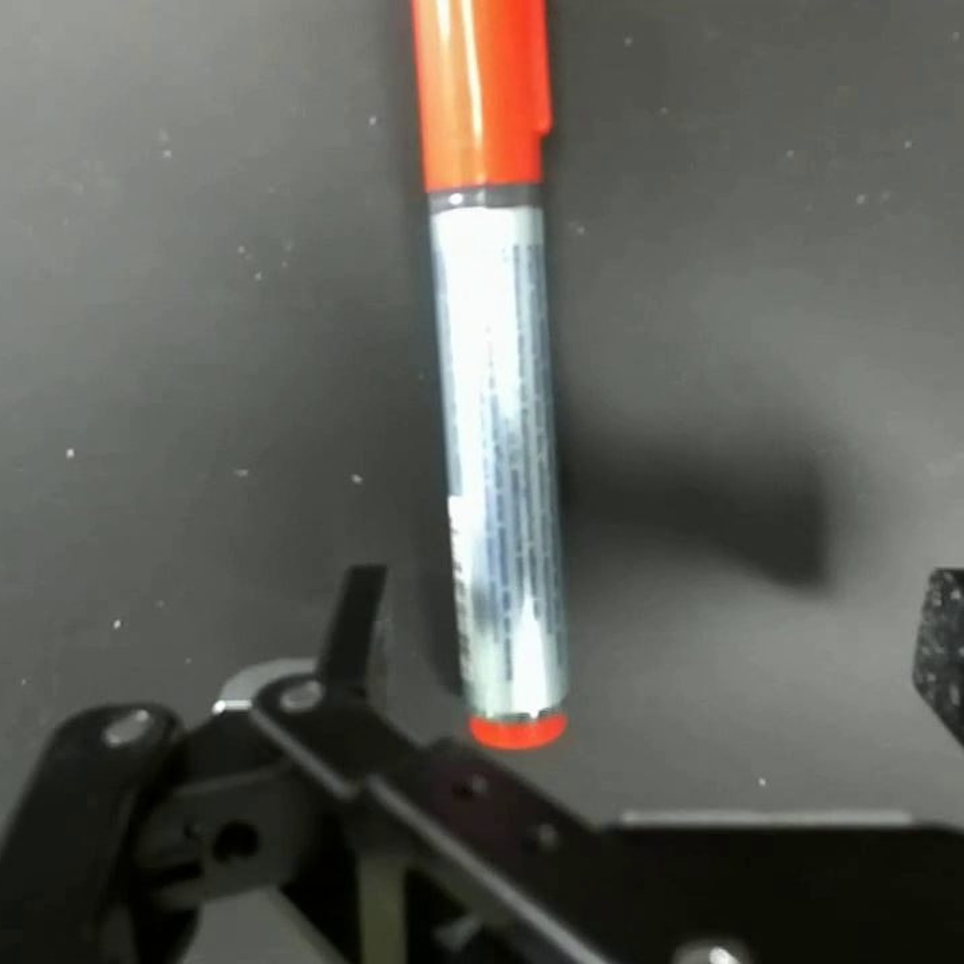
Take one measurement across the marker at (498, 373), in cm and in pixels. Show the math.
True size ≈ 1.9 cm
Edge pixels: (441, 376), (552, 371)
Apparent size = √((552 - 441)² + (376 - 371)²) = 111 px
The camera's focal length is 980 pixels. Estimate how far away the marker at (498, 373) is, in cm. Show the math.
Distance = focal length × true size / apparent size = 980 × 1.9 / 111 = 16.8 cm
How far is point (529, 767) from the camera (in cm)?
19.2
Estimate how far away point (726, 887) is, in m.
0.084
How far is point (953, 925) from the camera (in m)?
0.083
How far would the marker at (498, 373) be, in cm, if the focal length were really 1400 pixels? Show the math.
Distance = focal length × true size / apparent size = 1400 × 1.9 / 111 = 24.0 cm
